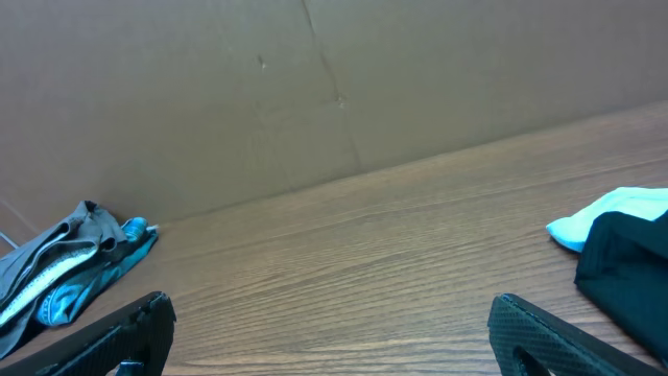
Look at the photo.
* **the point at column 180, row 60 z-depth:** 59.0 centimetres.
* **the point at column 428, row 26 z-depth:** 53.0 centimetres.
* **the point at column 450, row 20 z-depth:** 52.2 centimetres.
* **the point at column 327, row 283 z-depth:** 40.5 centimetres.
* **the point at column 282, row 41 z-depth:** 56.0 centimetres.
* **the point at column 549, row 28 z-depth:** 51.3 centimetres.
